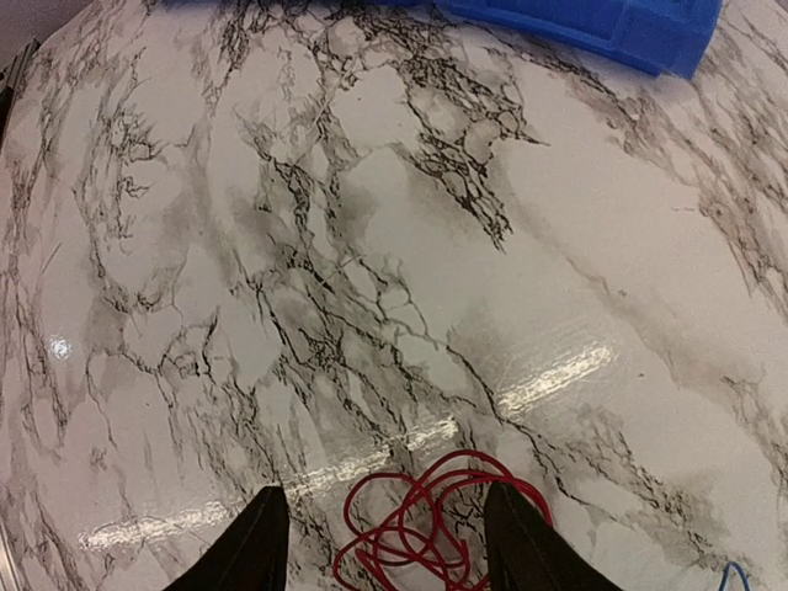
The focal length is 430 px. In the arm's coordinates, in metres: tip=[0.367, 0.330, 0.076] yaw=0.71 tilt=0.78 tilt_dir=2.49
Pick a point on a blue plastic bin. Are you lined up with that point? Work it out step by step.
Blue plastic bin: at (655, 36)
Where the gripper would land, going straight down: (420, 475)
Offset right in the picture ≈ 0.120 m
Offset up in the picture ≈ 0.171 m
Picture right, in the arm's axes = (cos(yaw), sin(yaw)) = (cos(0.71), sin(0.71)) = (0.758, 0.652)
Picture up, in the arm's axes = (-sin(yaw), cos(yaw)) = (-0.652, 0.758)
Move = offset right × picture right + offset up × picture up = 0.120 × (0.758, 0.652) + 0.171 × (-0.652, 0.758) = (-0.021, 0.208) m
Goal = tip + move = (0.367, 0.330) + (-0.021, 0.208) = (0.346, 0.538) m
Length of the move = √((-0.021)² + 0.208²) = 0.209 m
Lined up (within 0.02 m)? 0.209 ≥ 0.02, so no
